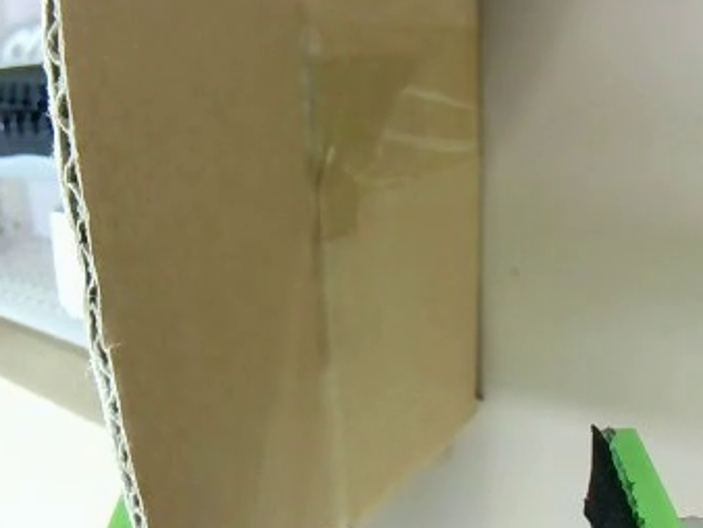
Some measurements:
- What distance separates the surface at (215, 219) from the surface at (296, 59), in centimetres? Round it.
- Best guess: 5 centimetres.
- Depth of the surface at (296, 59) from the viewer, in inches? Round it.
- 6 inches.
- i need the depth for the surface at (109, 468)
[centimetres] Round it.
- The surface at (109, 468) sits about 30 centimetres away.
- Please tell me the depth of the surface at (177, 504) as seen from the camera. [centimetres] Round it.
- Approximately 12 centimetres.
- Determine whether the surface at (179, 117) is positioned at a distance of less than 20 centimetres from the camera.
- Yep.
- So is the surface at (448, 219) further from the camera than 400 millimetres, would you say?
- Nope.
